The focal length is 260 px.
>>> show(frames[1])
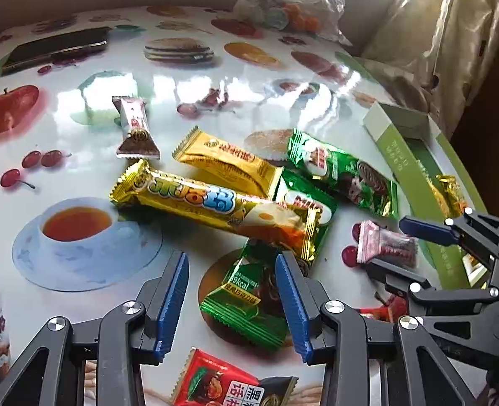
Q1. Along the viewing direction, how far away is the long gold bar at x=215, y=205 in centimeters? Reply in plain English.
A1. 14.9 cm.

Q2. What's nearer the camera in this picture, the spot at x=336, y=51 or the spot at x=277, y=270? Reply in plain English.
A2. The spot at x=277, y=270 is closer.

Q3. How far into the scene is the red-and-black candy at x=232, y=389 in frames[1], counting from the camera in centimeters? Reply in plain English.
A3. Somewhere near 11.2 cm.

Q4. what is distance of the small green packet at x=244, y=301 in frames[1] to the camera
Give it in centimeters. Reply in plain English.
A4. Depth: 14.2 cm.

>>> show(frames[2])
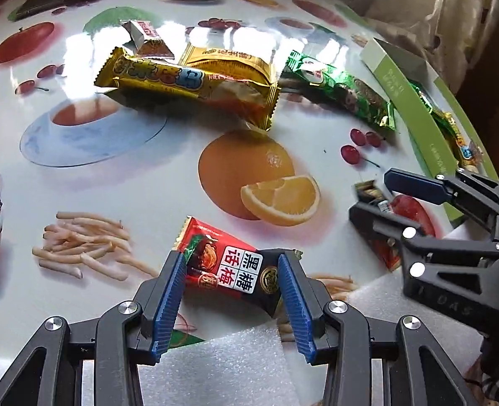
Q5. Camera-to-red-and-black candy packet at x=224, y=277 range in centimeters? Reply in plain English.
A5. Close to 12.0 cm.

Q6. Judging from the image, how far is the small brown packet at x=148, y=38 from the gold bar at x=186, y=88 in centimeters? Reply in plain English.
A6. Just about 7.4 cm.

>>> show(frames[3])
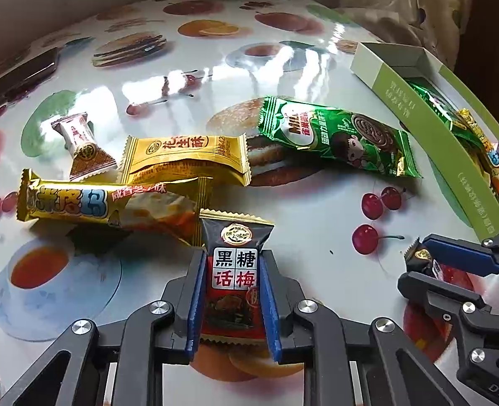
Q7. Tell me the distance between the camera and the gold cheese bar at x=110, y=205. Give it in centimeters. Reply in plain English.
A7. Around 11.9 cm.

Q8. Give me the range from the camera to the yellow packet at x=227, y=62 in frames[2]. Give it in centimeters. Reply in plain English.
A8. It's roughly 17.6 cm from the lens.

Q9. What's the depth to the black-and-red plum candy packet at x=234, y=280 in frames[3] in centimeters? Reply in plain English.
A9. About 11.1 cm.

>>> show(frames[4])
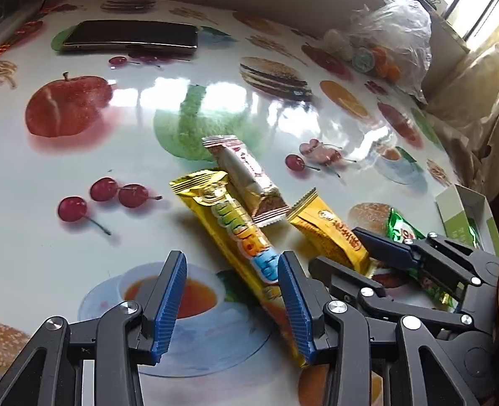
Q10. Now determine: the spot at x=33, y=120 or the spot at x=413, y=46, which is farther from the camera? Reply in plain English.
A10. The spot at x=413, y=46 is deeper.

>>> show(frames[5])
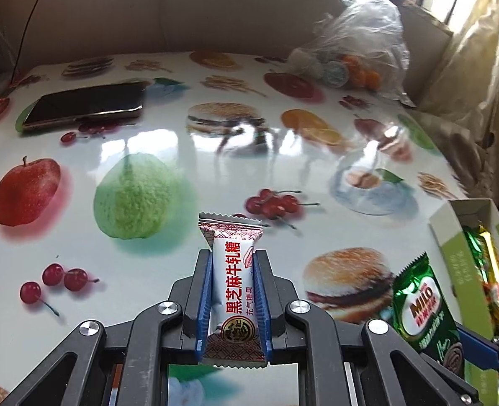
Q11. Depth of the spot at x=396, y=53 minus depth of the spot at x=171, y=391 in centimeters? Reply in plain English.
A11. Depth difference is 20.1 cm.

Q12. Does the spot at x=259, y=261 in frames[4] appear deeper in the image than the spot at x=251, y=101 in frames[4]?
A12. no

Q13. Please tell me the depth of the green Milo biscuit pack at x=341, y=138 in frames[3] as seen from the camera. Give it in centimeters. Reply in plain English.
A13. About 16.6 cm.

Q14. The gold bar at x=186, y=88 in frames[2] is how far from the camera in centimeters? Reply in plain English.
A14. It's about 15.6 cm away.

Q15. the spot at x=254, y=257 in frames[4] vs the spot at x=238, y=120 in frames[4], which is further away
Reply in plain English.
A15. The spot at x=238, y=120 in frames[4].

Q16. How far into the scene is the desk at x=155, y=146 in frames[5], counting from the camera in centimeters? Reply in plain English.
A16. Roughly 23.5 cm from the viewpoint.

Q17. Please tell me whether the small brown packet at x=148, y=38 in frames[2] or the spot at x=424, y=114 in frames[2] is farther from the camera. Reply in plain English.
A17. Farther: the spot at x=424, y=114 in frames[2]

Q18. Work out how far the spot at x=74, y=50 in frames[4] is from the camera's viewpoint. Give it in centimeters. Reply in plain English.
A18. About 19.7 cm.

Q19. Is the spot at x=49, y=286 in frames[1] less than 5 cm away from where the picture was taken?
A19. no

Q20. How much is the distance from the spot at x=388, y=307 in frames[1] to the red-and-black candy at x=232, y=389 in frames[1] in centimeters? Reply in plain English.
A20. About 14.0 cm.

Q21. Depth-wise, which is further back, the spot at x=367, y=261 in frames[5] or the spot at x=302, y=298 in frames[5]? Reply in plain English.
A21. The spot at x=367, y=261 in frames[5] is the farther one.

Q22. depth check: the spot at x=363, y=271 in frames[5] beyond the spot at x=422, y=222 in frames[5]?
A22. no

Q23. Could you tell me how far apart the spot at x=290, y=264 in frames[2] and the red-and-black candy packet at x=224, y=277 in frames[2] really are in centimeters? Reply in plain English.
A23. My estimate is 3.3 cm.

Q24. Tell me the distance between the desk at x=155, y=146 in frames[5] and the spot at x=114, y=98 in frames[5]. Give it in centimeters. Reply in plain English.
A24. Just about 9.9 cm.

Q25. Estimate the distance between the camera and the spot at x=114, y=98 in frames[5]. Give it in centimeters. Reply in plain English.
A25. That's 25.6 cm.

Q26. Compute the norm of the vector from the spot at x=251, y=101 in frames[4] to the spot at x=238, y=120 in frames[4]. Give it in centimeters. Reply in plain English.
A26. Best guess: 3.6 cm.

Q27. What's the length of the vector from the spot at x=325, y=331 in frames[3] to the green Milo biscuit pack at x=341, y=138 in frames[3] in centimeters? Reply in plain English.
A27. My estimate is 13.3 cm.

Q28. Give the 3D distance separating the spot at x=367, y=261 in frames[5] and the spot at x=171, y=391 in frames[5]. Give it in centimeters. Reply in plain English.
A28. It comes to 18.0 cm.

